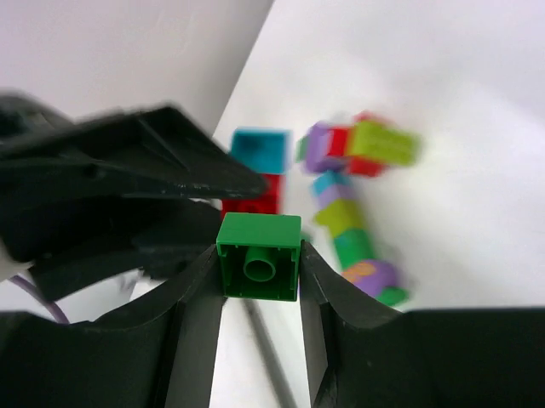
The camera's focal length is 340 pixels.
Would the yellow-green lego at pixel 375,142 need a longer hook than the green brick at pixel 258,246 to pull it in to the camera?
yes
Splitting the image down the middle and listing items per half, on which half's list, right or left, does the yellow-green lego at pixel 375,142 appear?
right
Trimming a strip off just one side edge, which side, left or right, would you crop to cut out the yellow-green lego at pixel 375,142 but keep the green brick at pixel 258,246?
right
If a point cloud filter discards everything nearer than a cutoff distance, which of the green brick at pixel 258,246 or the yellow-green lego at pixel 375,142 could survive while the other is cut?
the yellow-green lego
